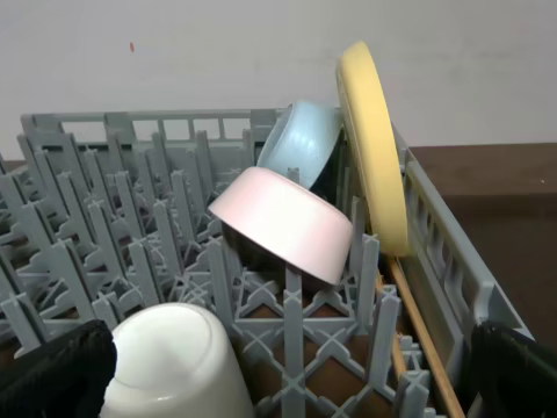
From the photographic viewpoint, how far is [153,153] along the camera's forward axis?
484mm

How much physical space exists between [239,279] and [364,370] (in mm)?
133

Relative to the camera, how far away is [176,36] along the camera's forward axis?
531 mm

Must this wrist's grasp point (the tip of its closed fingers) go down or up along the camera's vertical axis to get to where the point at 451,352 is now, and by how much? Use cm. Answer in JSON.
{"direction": "down", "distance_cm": 5.8}

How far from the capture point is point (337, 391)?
24.8 centimetres

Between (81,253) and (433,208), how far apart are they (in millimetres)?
340

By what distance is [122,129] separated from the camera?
0.49 metres

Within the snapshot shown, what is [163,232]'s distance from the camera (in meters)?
0.32

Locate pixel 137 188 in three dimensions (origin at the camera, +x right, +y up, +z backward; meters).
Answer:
(-0.177, 0.026, -0.481)

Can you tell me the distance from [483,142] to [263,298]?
0.49 meters

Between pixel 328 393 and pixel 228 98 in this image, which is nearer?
pixel 328 393

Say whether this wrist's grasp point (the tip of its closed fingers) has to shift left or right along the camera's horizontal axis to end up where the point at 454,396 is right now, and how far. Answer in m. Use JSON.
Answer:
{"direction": "right", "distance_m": 0.103}

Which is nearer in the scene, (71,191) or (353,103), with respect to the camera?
(353,103)

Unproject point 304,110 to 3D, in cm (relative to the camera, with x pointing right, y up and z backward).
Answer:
(2.8, 10.2, -39.4)

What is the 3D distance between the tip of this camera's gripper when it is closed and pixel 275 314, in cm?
22.6

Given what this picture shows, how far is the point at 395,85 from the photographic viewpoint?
0.56 meters

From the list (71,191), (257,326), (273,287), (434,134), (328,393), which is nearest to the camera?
(328,393)

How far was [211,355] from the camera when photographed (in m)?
0.16

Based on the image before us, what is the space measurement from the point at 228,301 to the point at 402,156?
0.20 metres

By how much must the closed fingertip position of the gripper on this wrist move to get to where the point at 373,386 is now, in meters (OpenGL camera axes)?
(0.060, -0.082, -0.149)

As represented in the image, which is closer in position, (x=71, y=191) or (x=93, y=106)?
(x=71, y=191)

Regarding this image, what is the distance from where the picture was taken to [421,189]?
302 millimetres

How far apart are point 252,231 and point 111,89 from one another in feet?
1.45

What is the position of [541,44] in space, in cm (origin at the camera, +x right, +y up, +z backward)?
(38.3, 23.9, -53.1)

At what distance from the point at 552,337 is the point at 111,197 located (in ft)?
1.50

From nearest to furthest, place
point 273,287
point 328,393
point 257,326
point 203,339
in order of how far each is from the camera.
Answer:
point 203,339
point 328,393
point 257,326
point 273,287

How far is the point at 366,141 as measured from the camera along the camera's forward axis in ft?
0.83
